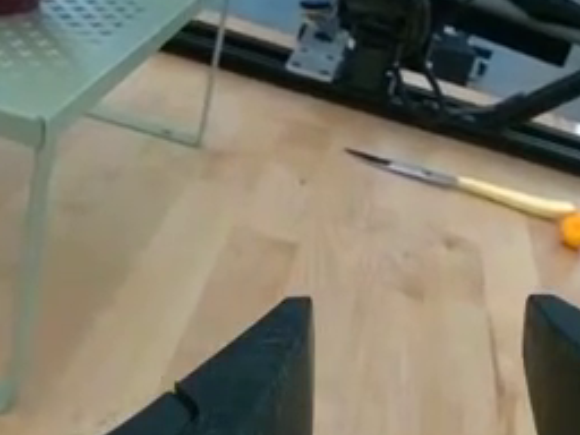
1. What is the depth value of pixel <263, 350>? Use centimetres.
8.7 centimetres
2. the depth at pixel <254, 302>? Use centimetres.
46.4 centimetres
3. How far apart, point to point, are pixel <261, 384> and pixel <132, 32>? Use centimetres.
32.9 centimetres
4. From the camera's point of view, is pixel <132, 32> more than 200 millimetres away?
yes
